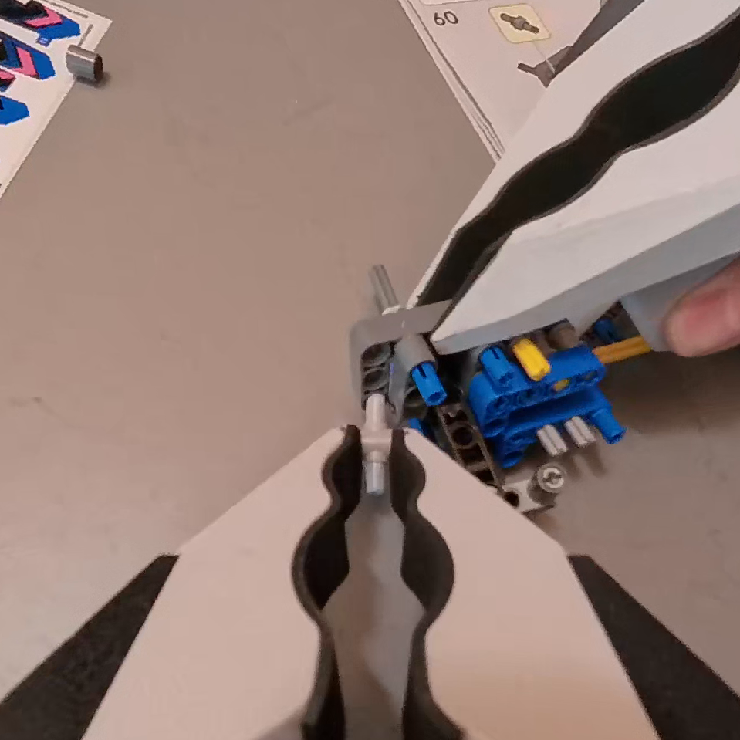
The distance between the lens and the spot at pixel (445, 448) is 14.9 cm.
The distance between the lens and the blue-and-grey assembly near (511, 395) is 14.1 cm.
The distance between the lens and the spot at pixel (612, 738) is 6.1 cm.
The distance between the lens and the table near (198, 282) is 18.3 cm.
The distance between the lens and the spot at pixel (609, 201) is 12.8 cm.
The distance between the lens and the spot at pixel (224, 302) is 18.1 cm.
